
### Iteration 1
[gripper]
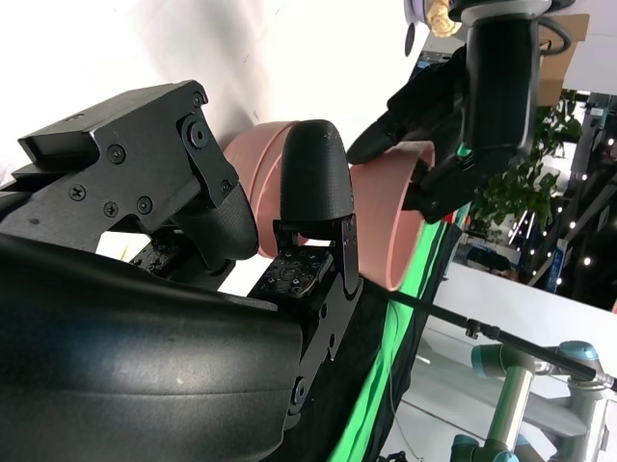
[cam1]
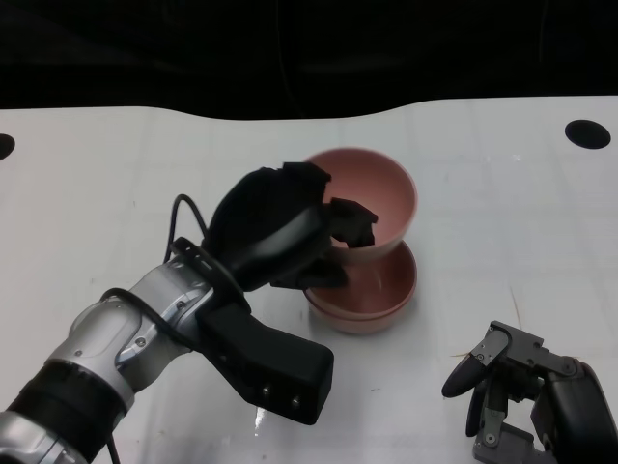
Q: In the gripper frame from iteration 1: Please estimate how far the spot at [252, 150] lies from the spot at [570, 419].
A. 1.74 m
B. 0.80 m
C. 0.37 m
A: A

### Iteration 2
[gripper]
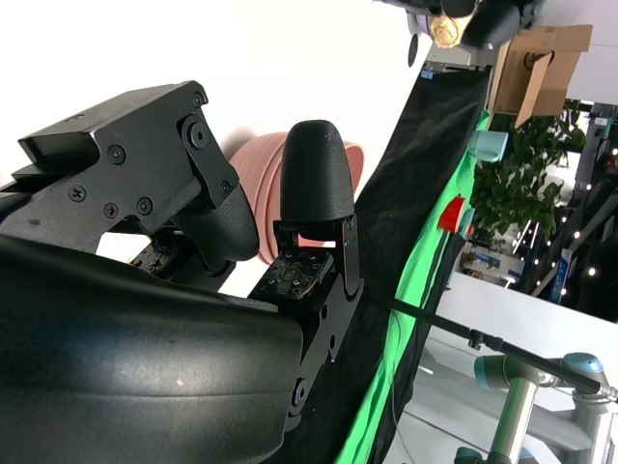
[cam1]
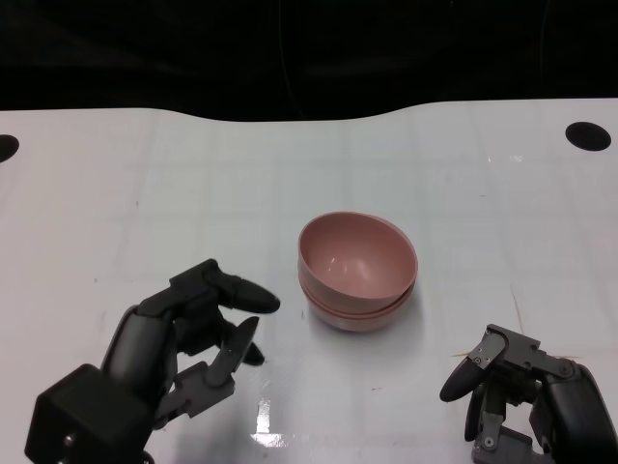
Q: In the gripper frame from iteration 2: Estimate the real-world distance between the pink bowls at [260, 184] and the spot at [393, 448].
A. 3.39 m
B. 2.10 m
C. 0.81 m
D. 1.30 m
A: B
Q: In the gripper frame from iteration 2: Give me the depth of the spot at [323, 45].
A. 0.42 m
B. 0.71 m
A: A
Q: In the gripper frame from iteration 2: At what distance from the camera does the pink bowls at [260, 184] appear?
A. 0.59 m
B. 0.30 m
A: B
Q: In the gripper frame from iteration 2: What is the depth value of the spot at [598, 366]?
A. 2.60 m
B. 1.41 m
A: B
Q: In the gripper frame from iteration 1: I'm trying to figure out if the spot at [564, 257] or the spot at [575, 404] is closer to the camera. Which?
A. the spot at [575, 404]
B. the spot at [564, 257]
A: A
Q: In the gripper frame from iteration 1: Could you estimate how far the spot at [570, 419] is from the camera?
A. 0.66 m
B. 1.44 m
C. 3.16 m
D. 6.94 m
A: B
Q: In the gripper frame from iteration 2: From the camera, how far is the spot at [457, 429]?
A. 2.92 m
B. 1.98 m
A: B
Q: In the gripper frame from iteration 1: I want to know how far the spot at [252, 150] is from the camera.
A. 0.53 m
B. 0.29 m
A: B
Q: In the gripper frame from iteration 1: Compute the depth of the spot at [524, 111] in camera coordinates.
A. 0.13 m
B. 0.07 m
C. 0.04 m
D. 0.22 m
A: D
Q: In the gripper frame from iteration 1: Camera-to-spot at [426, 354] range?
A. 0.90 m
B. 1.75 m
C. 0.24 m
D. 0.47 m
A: B
